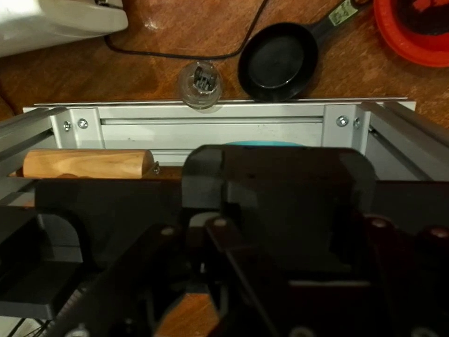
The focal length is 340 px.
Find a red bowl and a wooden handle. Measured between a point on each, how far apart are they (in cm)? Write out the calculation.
Red bowl: pixel (442, 54), depth ≈ 35.4 cm
Wooden handle: pixel (88, 163), depth ≈ 30.9 cm
Offset across the image ≈ 36.6 cm
Depth offset = 35.4 - 30.9 = 4.5 cm
Total distance = √(offset across the image² + depth offset²) = √(36.6² + 4.5²) = 36.9 cm
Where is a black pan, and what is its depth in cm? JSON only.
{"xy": [278, 62], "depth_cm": 41.4}
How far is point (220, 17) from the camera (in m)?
0.41
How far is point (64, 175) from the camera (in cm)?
30.8
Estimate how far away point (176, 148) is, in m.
0.43
